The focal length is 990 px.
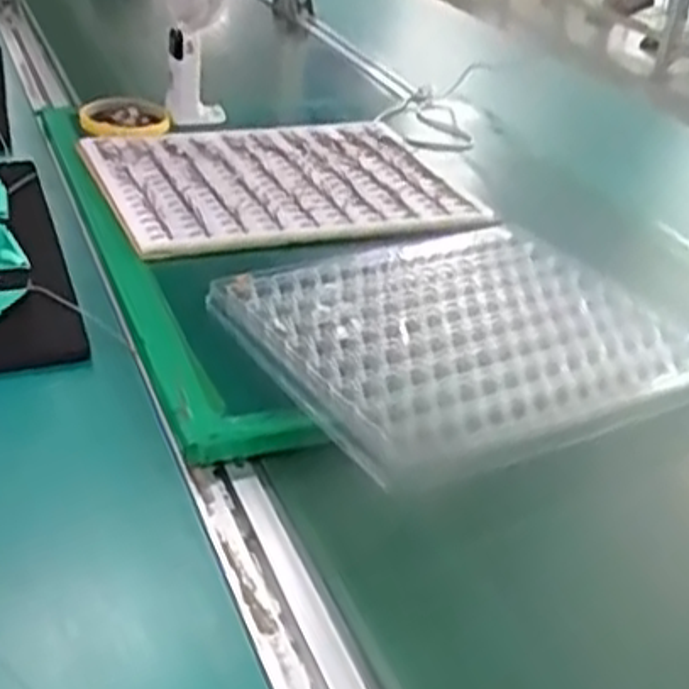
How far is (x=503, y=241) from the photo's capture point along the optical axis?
83.6cm

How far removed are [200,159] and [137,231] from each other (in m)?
0.20

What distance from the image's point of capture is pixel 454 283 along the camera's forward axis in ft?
2.46

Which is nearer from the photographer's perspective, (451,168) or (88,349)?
(88,349)

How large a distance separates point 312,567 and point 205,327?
0.25 m

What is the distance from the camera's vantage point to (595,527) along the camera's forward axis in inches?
23.11

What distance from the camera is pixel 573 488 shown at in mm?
590

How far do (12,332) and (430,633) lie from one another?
1.146 ft

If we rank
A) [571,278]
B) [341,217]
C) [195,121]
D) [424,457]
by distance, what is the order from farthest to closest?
[195,121] > [341,217] > [571,278] > [424,457]

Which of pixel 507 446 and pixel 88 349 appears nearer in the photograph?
pixel 507 446

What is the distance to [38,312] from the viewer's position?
2.277 feet

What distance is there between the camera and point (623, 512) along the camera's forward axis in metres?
0.60

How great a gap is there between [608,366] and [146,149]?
525mm

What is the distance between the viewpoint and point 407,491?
574 millimetres

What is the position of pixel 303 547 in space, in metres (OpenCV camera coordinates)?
(-0.023, 0.116, 0.572)

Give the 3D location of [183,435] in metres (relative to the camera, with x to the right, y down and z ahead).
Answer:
(-0.093, 0.053, 0.573)

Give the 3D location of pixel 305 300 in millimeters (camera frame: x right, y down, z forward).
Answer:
(-28, -31, 703)

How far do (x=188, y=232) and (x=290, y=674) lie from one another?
1.469 ft

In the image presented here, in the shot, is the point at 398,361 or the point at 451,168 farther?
the point at 451,168

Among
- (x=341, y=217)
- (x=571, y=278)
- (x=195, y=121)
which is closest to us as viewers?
(x=571, y=278)

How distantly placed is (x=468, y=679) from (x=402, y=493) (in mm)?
107

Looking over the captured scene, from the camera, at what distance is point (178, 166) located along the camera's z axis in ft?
3.12

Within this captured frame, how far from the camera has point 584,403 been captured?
643 millimetres
